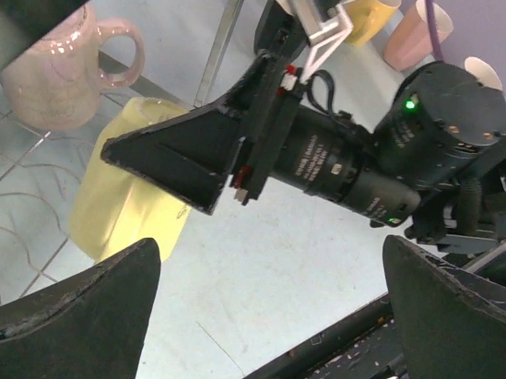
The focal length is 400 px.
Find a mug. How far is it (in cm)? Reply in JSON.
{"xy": [54, 80], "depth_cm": 33.8}
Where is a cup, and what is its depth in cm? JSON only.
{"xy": [407, 48], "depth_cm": 71.9}
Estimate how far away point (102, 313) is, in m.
0.100
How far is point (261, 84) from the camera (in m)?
0.216
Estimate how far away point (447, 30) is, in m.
0.698
